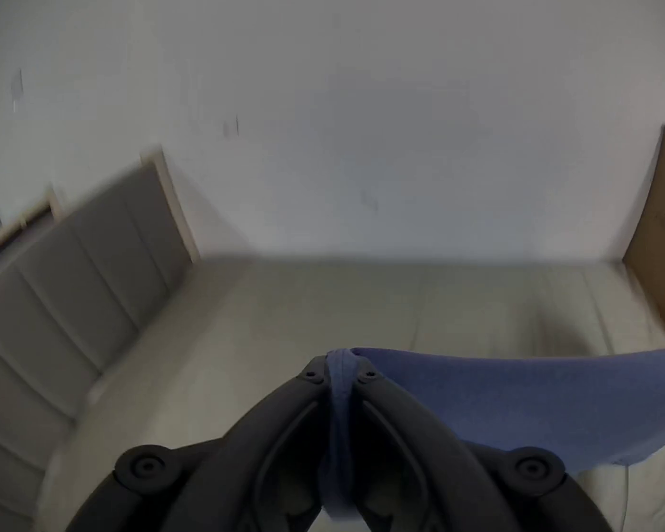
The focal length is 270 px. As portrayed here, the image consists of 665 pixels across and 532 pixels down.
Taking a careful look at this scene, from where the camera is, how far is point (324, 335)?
541mm

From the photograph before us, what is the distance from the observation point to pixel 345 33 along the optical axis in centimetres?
41.5

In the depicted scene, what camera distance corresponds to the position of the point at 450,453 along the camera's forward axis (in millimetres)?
52

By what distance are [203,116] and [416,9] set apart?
0.567 meters

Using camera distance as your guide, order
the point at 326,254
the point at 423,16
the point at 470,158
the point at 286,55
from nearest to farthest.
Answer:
the point at 423,16, the point at 286,55, the point at 470,158, the point at 326,254

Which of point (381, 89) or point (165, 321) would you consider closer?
point (381, 89)

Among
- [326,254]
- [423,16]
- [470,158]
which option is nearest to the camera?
[423,16]

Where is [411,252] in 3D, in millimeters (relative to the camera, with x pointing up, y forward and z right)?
(35, 719, 215)

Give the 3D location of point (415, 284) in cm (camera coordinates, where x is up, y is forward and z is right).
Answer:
(-4.6, 62.9, 19.8)

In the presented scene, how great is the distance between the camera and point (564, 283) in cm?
54.6

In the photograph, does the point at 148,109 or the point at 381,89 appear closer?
the point at 381,89

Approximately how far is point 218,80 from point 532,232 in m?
0.913

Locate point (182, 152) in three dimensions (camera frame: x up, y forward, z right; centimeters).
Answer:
(31.4, 64.7, -43.1)

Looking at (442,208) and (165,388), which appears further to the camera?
(442,208)

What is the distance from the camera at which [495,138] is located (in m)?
0.489

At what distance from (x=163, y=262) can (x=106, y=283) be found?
0.202 m

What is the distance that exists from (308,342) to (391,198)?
0.387 meters

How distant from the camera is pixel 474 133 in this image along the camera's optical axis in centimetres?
49.6

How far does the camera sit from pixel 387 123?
1.725 feet

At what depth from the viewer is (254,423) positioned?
0.068 m

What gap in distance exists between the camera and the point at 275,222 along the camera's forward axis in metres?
0.743

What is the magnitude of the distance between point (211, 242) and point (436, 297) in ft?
2.284

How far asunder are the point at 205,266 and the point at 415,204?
63.7 cm
